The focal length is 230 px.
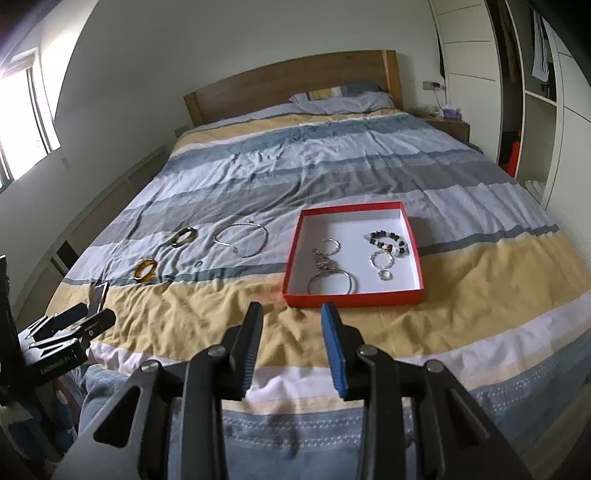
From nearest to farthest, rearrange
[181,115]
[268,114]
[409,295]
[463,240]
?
[409,295] < [463,240] < [268,114] < [181,115]

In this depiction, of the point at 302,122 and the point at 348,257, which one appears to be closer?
the point at 348,257

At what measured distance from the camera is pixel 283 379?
251mm

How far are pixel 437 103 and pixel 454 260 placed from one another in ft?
6.51

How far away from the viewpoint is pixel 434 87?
1305 millimetres

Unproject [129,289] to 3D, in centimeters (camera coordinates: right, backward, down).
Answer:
(-40.0, -44.8, 10.0)

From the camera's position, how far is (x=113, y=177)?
131.9 cm

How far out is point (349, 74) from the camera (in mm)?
1358

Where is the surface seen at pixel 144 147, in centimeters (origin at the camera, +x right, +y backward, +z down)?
(-137.7, -163.4, -94.8)

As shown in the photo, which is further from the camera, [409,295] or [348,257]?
[348,257]

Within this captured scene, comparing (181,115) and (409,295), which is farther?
(181,115)

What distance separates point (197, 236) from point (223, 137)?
1120mm

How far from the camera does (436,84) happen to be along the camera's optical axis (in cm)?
128.0

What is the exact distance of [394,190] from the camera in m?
0.49

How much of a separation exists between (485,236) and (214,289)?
0.53 meters

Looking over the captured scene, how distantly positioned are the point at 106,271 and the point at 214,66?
1.85m

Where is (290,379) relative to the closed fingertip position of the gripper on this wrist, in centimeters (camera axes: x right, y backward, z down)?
(-0.4, -12.1, 12.7)

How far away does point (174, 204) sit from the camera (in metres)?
0.74

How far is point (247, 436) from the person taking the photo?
0.20m

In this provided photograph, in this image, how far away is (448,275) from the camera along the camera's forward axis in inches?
11.75

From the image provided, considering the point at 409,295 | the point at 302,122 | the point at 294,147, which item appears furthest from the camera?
the point at 302,122

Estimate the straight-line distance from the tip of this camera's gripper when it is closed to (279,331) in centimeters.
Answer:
19.2

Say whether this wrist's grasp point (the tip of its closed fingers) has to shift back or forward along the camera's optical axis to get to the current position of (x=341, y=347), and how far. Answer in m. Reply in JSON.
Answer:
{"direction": "back", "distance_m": 0.046}

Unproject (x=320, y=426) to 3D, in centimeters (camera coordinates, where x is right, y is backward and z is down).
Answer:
(3.2, -19.5, 19.9)

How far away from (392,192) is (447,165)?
0.26 metres

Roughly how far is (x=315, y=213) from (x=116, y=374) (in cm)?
50.7

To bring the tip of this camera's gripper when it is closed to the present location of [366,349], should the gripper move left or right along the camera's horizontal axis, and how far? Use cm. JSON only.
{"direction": "right", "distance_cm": 2.8}
